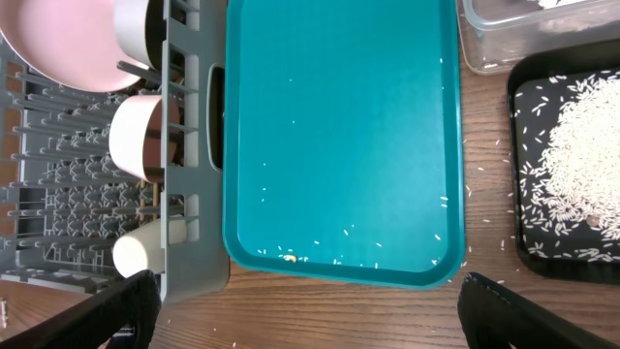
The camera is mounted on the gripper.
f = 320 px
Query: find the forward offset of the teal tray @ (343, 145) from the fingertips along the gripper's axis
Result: Roughly 28.6 cm ahead of the tips.
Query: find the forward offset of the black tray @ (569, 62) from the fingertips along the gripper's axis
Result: Roughly 21.4 cm ahead of the tips.
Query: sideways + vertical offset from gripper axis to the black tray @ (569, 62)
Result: Shift 22.5 cm to the right and 4.6 cm up.
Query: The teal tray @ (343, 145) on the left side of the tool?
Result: no
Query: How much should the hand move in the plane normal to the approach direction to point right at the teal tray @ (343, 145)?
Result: To center the teal tray @ (343, 145) on the tool axis, the gripper moves 4.1 cm to the right and 5.6 cm down.
